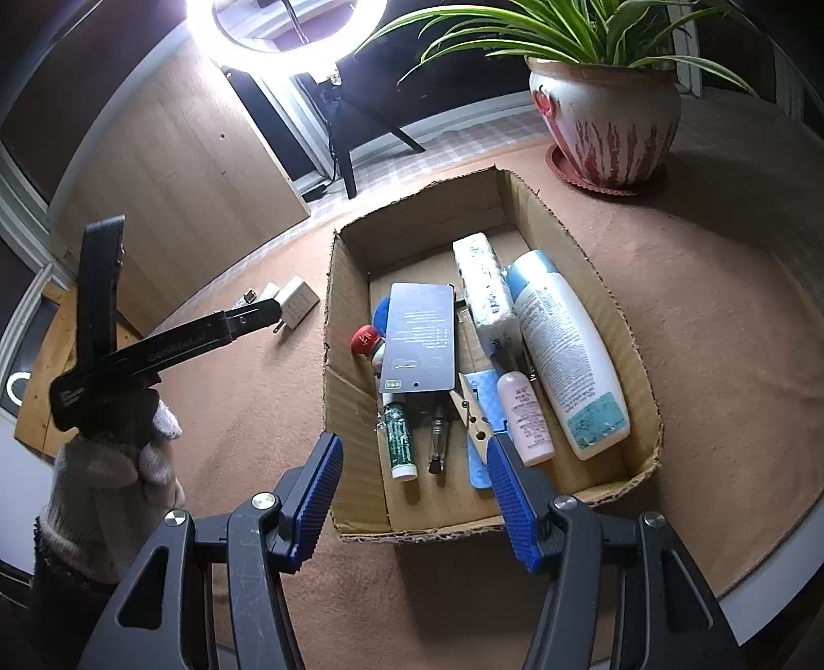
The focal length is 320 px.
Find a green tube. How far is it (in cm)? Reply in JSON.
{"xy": [399, 440], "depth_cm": 19.9}
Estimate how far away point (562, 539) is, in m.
0.07
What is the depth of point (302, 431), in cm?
26.3
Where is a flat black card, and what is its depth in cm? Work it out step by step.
Pixel: (420, 338)
Opposite edges: (384, 340), (454, 343)
Span in pixels = sqrt((454 - 384)^2 + (343 - 340)^2) = 70 px
Physical span: about 5.0 cm
Distance = focal length * physical span / span in pixels = 320 * 5.0 / 70 = 22.9 cm
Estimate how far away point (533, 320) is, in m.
0.19
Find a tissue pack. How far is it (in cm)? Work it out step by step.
Pixel: (484, 288)
Opposite edges: (469, 310), (510, 297)
Span in pixels = sqrt((510 - 469)^2 + (310 - 297)^2) = 43 px
Physical span: about 2.6 cm
Distance = focal length * physical span / span in pixels = 320 * 2.6 / 43 = 19.3 cm
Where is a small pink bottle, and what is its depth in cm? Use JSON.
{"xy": [525, 418], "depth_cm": 16.7}
